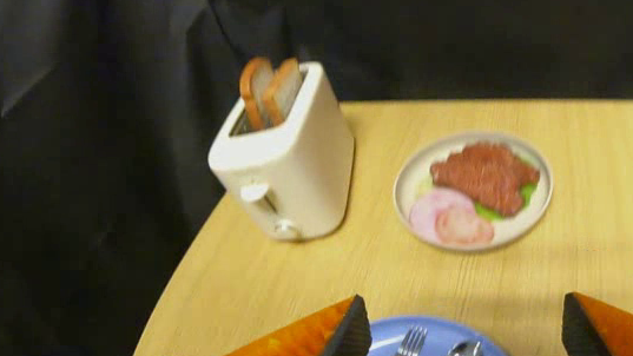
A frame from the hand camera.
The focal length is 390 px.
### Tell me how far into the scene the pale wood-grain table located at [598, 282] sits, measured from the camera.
Its depth is about 30.2 cm.

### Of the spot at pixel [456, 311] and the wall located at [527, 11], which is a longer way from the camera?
The wall located at [527, 11] is farther.

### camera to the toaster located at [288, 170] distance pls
42.4 cm, roughly.

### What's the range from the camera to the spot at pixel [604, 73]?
Somewhere near 51.5 cm.

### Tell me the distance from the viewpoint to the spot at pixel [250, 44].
Depth: 90.9 cm.

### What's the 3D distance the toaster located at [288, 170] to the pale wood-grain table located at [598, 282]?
It comes to 35.5 cm.

